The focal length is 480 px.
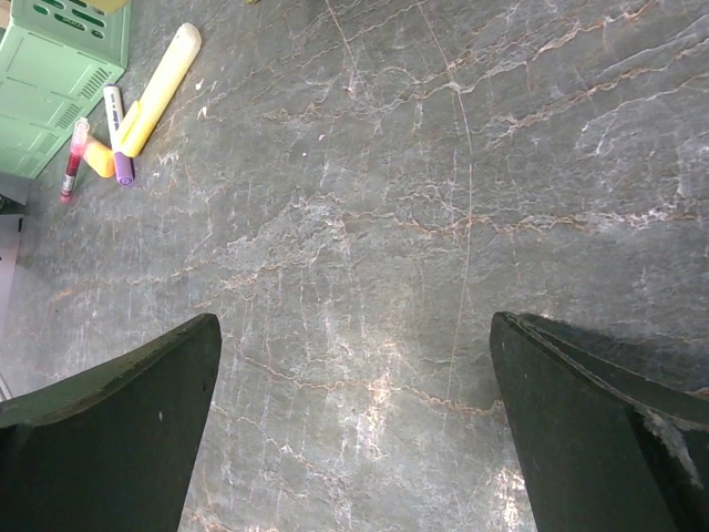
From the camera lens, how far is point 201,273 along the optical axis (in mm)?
297

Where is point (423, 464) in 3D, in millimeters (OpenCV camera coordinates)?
(24, 70, 167)

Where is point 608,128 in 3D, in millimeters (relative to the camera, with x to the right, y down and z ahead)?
(74, -40, 137)

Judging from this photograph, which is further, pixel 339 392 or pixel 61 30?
pixel 61 30

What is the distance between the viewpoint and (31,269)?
610 mm

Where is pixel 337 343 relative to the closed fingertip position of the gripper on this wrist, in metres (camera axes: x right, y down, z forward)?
(-0.008, 0.016, 0.055)

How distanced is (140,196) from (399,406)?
29.7 cm

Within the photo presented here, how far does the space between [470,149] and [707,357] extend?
9.6 cm

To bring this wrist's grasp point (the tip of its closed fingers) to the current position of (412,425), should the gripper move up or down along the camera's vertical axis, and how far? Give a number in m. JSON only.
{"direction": "down", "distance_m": 0.040}

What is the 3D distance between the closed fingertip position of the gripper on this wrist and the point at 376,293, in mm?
45

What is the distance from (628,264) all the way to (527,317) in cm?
3.2

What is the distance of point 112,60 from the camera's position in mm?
438

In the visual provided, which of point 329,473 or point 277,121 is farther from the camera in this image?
point 277,121

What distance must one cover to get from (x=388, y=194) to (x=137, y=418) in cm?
13.0

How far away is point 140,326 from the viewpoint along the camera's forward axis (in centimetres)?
35.2

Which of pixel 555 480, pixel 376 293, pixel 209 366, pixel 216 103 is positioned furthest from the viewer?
pixel 216 103

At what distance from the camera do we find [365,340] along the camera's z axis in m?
0.194

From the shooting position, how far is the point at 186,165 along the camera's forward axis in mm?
331

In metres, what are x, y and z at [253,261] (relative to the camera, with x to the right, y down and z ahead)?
(-0.054, -0.003, 0.258)

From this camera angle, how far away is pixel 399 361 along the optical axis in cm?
18.1

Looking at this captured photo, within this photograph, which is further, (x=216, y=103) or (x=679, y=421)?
(x=216, y=103)

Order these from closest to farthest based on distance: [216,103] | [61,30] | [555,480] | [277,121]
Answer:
[555,480]
[277,121]
[216,103]
[61,30]

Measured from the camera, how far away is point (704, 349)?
11.5cm

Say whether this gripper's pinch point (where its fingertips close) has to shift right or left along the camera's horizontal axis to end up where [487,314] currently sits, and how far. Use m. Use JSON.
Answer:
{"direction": "right", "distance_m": 0.044}

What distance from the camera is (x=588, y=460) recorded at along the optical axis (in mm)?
86

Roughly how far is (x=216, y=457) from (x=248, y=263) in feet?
0.350
